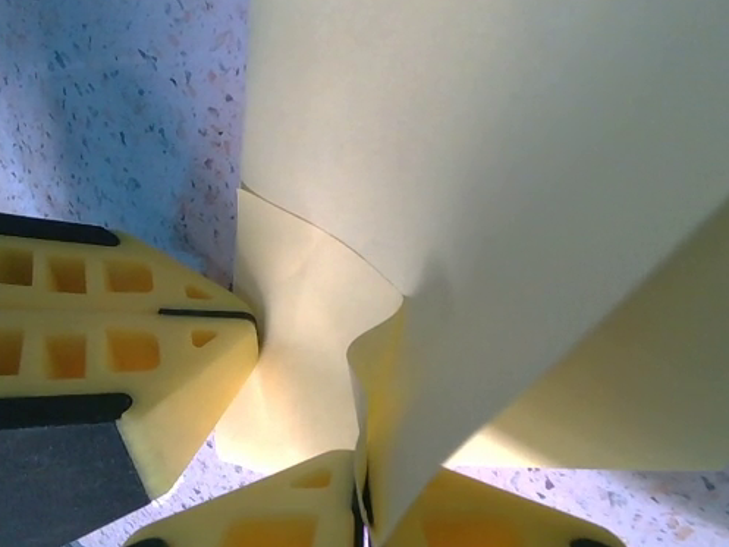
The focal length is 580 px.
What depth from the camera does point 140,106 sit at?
0.135m

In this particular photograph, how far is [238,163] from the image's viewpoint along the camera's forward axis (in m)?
0.121

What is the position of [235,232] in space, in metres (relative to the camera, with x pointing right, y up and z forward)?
(-0.029, 0.009, 0.131)

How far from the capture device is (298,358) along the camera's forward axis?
13.1 centimetres

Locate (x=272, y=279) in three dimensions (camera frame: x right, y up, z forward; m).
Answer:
(-0.020, -0.001, 0.126)

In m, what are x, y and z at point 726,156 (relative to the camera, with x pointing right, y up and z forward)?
(0.041, 0.013, 0.065)

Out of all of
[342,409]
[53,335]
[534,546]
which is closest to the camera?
[534,546]

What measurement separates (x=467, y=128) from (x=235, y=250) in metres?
0.068

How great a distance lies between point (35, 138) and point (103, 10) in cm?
6.3

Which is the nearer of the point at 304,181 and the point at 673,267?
the point at 673,267

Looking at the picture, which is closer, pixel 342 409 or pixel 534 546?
pixel 534 546

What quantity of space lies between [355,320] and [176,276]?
0.044 metres

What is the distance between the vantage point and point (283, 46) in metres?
0.102

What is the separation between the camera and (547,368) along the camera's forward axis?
8.8cm

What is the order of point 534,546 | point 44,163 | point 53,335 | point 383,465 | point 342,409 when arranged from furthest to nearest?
point 44,163 > point 342,409 > point 53,335 > point 383,465 > point 534,546

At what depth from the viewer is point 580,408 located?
8.8cm

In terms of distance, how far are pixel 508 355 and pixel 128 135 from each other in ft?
0.354

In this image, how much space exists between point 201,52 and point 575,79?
0.076 meters

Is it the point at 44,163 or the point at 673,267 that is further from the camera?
the point at 44,163

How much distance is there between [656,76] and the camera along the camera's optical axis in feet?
0.219

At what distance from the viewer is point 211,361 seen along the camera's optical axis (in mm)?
117

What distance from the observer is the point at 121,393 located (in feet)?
0.335

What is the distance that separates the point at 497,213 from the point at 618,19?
1.20 inches
